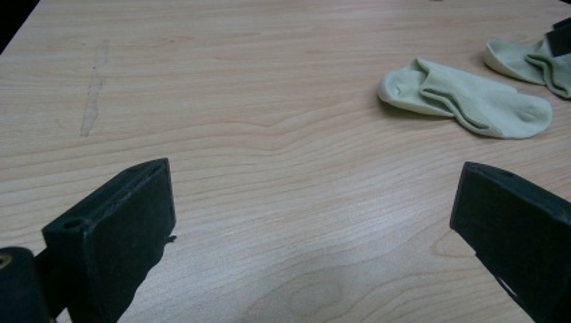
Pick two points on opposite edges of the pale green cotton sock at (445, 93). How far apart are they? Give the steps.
Physical size: about 12.7 cm
Edge pixels: (387, 74), (547, 127)
Size in pixels = sqrt((547 - 387)^2 + (127 - 74)^2) = 169 px
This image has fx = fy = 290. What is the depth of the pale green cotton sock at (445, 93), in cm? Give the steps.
Depth = focal length * physical size / size in pixels = 290 * 12.7 / 169 = 21.8 cm
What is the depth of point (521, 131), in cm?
22.2
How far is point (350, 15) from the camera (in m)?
0.40
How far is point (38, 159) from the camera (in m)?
0.17
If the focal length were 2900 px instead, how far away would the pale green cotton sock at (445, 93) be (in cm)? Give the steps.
Depth = focal length * physical size / size in pixels = 2900 * 12.7 / 169 = 217.9 cm
